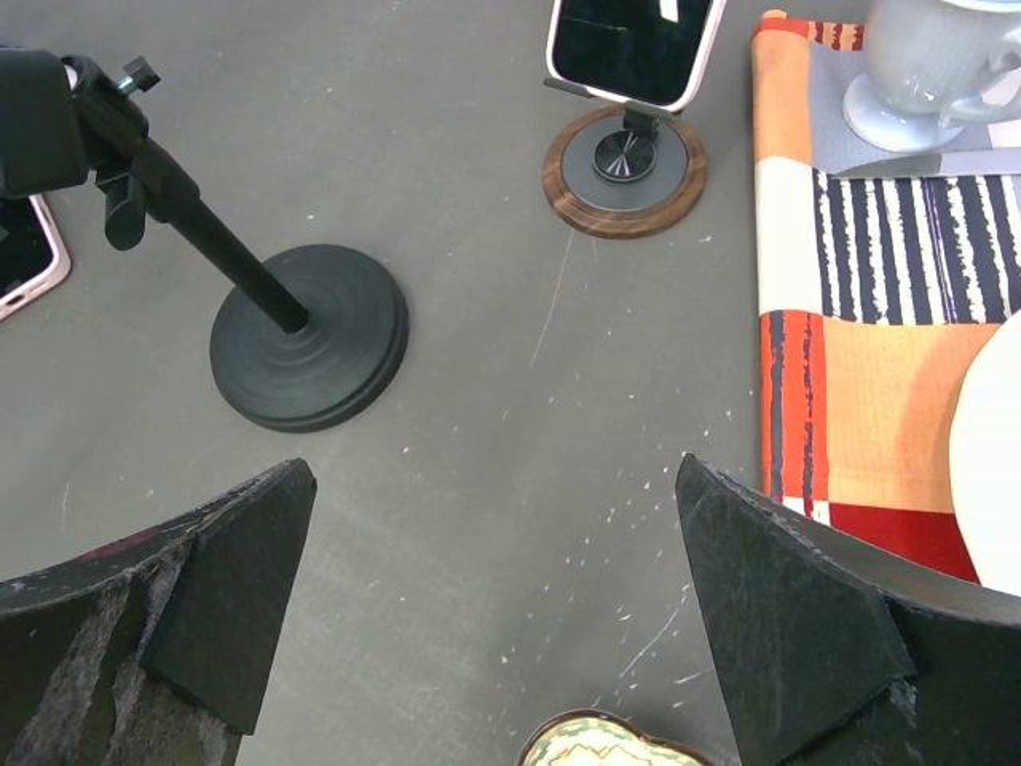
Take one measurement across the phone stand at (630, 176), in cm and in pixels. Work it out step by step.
Physical size ≈ 9.3 cm
Endpoints: (546, 155), (701, 194)
Size in pixels = sqrt((701 - 546)^2 + (194 - 155)^2) = 160 px
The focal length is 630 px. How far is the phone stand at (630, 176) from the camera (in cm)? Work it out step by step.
Distance = focal length * physical size / size in pixels = 630 * 9.3 / 160 = 36.6 cm
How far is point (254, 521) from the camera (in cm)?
11.5
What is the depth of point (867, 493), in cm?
27.4
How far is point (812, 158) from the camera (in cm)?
34.0
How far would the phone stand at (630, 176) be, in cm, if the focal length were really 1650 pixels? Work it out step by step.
Distance = focal length * physical size / size in pixels = 1650 * 9.3 / 160 = 95.9 cm
